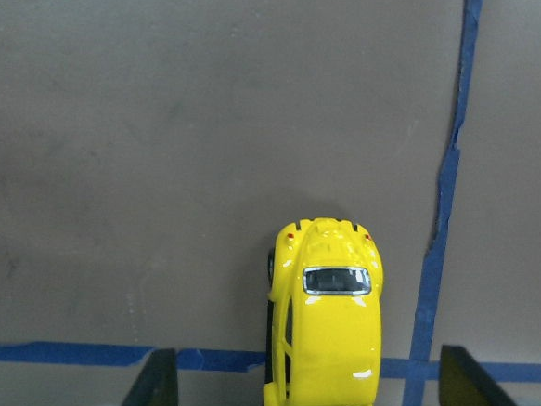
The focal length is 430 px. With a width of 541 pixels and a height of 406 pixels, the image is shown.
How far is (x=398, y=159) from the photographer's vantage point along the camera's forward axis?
19.3cm

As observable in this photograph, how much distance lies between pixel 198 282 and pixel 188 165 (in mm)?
52

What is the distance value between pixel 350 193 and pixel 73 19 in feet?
0.451

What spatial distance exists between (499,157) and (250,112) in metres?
0.117

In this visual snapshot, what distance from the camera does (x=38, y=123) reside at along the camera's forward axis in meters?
0.178

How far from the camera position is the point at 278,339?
0.170 meters

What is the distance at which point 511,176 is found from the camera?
0.198 meters

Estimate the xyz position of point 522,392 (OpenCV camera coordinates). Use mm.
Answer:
(125, 94, 210)

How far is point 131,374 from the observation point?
0.192 meters

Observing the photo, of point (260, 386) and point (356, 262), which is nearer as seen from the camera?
point (356, 262)

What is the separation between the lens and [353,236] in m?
0.177

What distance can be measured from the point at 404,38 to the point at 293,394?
0.155 meters

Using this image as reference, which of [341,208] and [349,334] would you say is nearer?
[349,334]

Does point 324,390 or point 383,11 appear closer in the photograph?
point 324,390

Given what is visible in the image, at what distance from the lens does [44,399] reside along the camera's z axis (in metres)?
0.190

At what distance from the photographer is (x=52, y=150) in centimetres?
18.0

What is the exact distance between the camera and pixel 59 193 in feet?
0.596

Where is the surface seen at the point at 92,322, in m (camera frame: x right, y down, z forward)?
(-0.077, 0.052, 0.188)

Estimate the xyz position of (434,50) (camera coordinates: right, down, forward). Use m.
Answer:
(0.073, -0.068, 0.189)

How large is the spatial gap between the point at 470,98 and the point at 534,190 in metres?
0.054

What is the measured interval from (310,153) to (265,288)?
6.4cm
